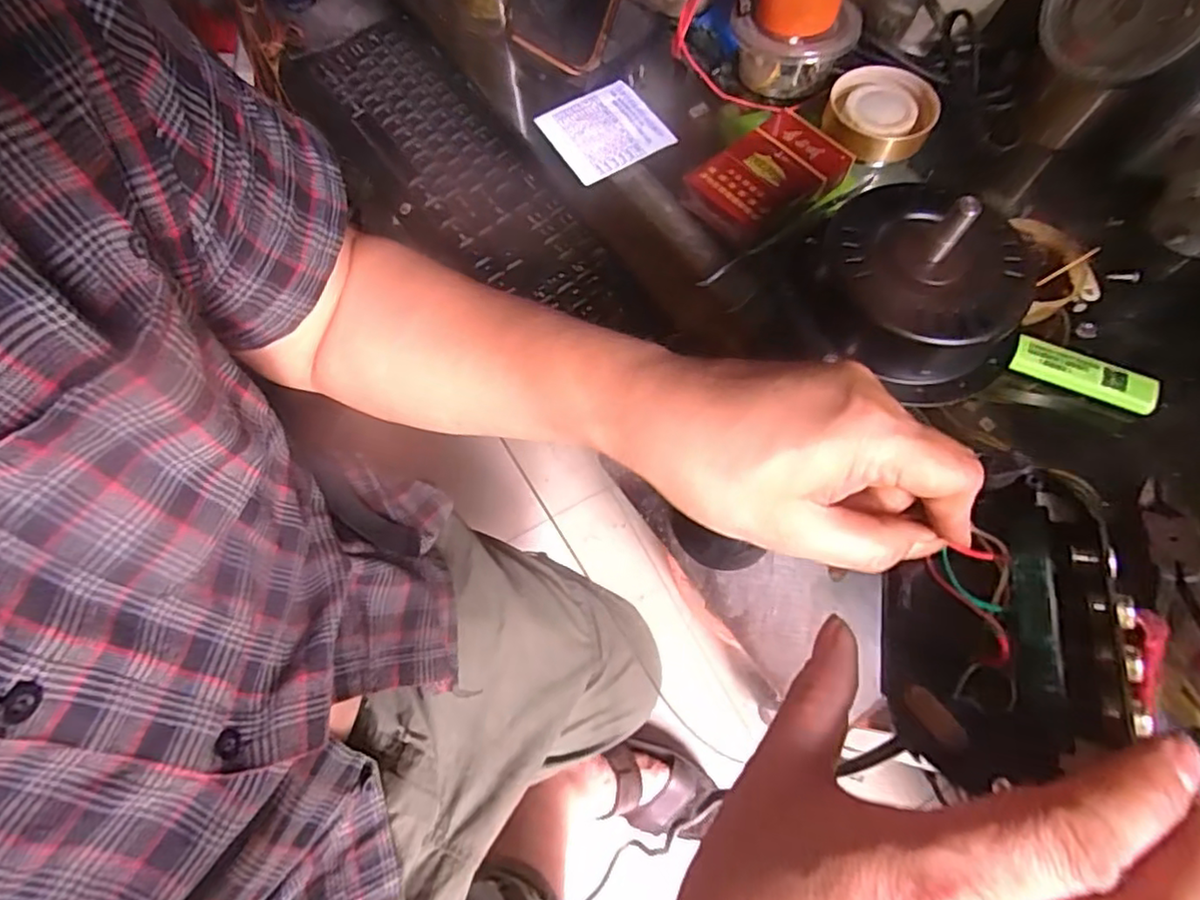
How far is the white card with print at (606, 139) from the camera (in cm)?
41.8
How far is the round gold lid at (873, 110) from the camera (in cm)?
39.2
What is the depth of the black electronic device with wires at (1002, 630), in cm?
25.6
